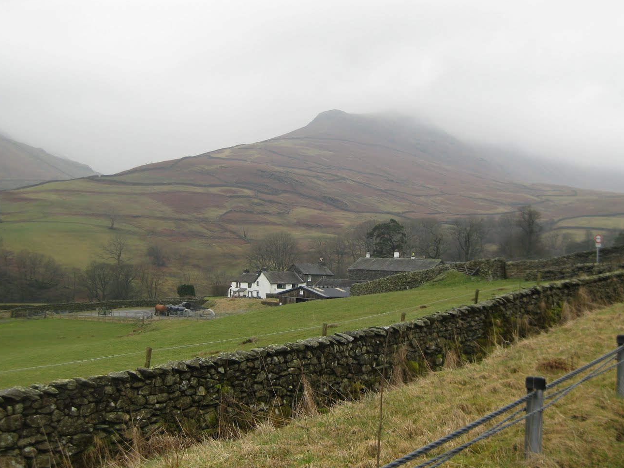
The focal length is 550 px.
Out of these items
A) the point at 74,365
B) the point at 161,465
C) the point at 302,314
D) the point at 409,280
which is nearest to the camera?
the point at 161,465

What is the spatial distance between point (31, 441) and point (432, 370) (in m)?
7.91

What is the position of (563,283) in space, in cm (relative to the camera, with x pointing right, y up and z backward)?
(787, -154, -1696)

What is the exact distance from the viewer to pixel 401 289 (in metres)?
41.4

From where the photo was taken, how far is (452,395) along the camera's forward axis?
9.18 metres

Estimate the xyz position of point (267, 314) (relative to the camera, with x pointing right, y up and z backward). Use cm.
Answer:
(-302, -552, -3756)

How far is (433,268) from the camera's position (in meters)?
40.2

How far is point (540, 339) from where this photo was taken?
13.3m

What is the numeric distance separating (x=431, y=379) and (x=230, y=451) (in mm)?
4776

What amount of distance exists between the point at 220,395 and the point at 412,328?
472 centimetres

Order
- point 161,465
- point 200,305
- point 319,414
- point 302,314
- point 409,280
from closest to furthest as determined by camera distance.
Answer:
1. point 161,465
2. point 319,414
3. point 302,314
4. point 409,280
5. point 200,305

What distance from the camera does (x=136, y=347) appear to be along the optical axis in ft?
95.6

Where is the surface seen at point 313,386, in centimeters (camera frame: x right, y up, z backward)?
(3, -291, -1056)

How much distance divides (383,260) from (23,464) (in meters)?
73.4

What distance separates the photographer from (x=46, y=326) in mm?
56428

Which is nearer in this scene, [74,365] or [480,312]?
[480,312]

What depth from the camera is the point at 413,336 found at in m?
12.2

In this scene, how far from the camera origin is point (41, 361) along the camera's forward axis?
1136 inches

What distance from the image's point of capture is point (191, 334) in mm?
31382

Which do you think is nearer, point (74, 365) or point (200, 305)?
point (74, 365)

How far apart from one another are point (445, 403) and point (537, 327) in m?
7.76

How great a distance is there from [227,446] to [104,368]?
52.0 feet

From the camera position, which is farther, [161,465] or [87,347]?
[87,347]
